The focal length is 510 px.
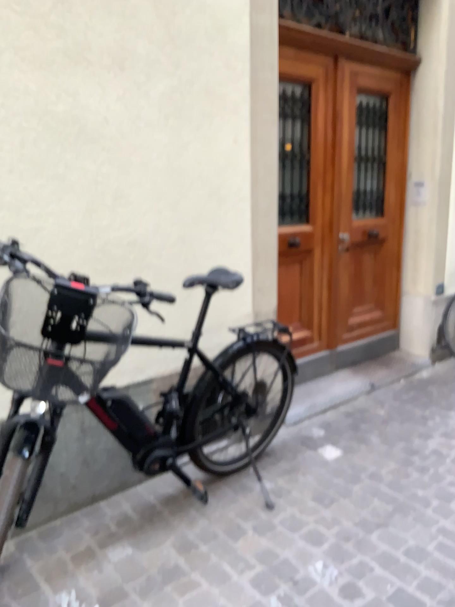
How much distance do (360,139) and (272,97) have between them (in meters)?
1.20

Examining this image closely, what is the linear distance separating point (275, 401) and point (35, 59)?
6.34ft

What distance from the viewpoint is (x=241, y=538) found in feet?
6.70

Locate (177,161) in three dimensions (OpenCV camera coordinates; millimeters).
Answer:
(-229, -635, 2320)

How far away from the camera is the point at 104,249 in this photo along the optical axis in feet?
7.09

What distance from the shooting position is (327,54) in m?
3.21

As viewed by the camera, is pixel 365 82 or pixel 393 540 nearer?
pixel 393 540

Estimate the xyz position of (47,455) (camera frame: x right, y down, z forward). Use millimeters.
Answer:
(-594, 504, 1683)

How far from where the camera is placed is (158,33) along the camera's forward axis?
2.16 m

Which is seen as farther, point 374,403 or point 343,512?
point 374,403

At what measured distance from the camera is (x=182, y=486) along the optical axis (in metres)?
2.38

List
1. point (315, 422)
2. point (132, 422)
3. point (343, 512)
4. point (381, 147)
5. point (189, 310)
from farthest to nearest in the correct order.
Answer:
point (381, 147), point (315, 422), point (189, 310), point (343, 512), point (132, 422)

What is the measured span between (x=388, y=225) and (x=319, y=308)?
37.1 inches

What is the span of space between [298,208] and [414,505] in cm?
187

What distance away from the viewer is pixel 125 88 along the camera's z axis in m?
2.10

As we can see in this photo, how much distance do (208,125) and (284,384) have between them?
1.29m

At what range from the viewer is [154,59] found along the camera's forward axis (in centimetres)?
216

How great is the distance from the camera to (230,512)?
220 centimetres

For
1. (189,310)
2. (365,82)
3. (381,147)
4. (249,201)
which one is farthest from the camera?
(381,147)

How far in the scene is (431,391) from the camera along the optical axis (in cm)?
343

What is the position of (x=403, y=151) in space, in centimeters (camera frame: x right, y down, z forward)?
(130, -112, 384)

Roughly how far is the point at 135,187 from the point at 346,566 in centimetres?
172

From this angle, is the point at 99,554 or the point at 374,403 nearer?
the point at 99,554
